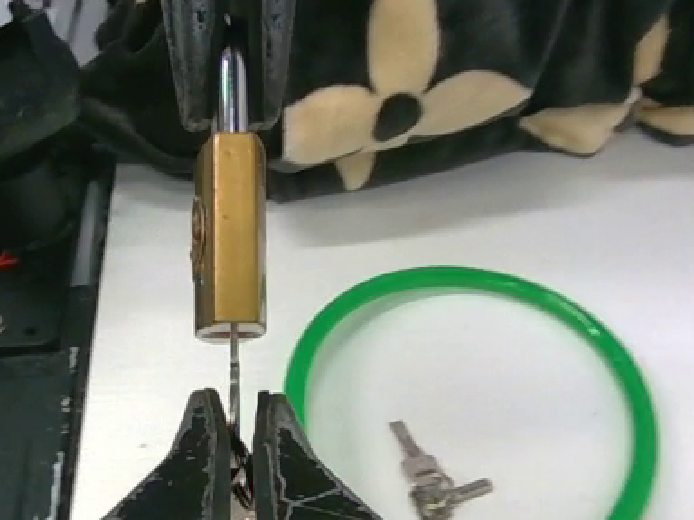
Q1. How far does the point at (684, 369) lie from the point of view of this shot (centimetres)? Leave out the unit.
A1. 44.4

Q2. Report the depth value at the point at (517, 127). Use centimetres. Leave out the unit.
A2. 55.1

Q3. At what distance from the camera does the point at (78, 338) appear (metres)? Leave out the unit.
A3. 0.433

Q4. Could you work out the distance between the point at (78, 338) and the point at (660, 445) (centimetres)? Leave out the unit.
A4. 31.6

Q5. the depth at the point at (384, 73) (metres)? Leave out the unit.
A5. 0.448

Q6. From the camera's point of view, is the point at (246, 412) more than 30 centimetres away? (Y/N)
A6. N

